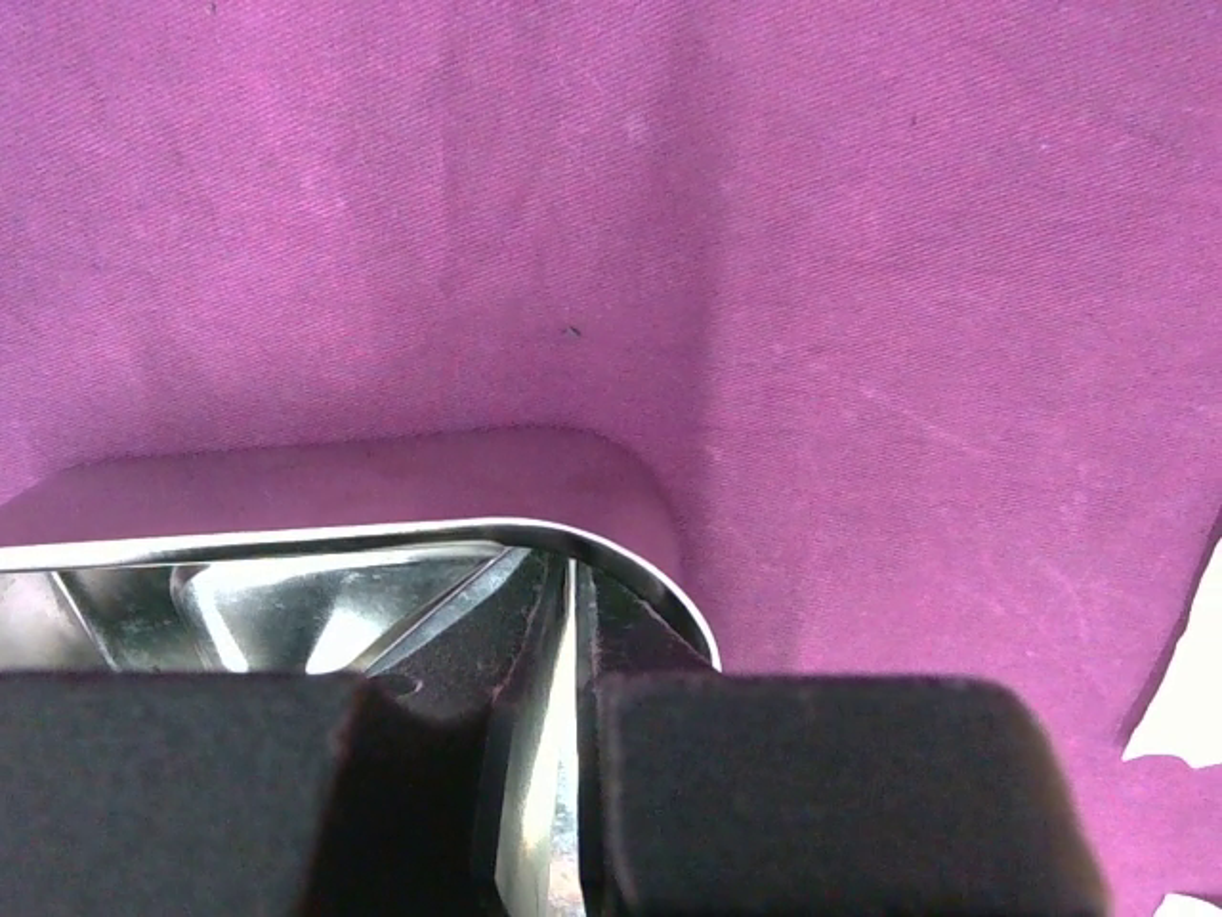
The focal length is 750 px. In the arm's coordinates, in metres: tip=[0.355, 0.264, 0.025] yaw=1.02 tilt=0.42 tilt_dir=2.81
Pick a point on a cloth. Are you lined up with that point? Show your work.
Cloth: at (871, 266)
Going straight down, the gripper lands at: (576, 538)
Error right in the picture: about 0.050 m
Error up in the picture: about 0.056 m
Picture right, in the arm's axes = (cos(yaw), sin(yaw)) = (cos(1.02), sin(1.02)) = (0.523, 0.852)
Picture up, in the arm's axes = (-sin(yaw), cos(yaw)) = (-0.852, 0.523)
Move = error right * picture right + error up * picture up = 0.050 * (0.523, 0.852) + 0.056 * (-0.852, 0.523) = (-0.022, 0.072) m
Target = tip + move = (0.355, 0.264) + (-0.022, 0.072) = (0.333, 0.336) m
Distance to move = sqrt((-0.022)^2 + 0.072^2) = 0.075 m
Lined up (within 0.02 m)? 0.075 >= 0.02, so no
